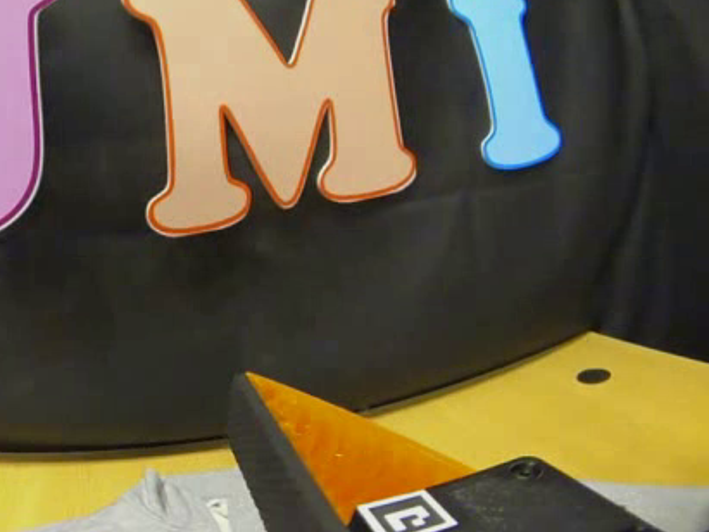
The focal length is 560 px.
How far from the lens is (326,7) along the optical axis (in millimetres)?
577

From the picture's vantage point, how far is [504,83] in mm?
745

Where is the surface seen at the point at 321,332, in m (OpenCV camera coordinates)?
(-0.035, 0.088, 0.663)

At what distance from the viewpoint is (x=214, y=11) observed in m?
0.51

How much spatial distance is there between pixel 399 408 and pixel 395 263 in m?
0.23

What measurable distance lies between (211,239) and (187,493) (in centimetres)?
30.7

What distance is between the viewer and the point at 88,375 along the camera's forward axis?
21.63 inches

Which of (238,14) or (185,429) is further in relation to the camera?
(185,429)

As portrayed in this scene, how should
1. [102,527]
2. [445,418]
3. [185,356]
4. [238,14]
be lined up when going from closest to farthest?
[102,527]
[238,14]
[185,356]
[445,418]

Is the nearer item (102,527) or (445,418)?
(102,527)

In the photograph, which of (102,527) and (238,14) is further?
(238,14)

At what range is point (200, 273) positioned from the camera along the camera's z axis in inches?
22.70

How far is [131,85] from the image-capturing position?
481mm

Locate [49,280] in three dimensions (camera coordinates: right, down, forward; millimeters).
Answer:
(-299, 26, 493)

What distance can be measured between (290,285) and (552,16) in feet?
2.06

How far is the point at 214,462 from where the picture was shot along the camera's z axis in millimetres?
612

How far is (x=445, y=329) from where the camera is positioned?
0.77m

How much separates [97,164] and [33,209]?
0.269 ft

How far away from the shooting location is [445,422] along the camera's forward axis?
705 mm

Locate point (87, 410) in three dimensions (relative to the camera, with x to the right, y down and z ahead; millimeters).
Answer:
(-281, 199, 564)

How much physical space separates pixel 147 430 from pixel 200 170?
357 mm

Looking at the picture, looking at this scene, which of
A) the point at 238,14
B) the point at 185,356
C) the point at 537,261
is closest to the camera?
the point at 238,14

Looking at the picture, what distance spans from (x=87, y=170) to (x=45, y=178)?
4.3 cm
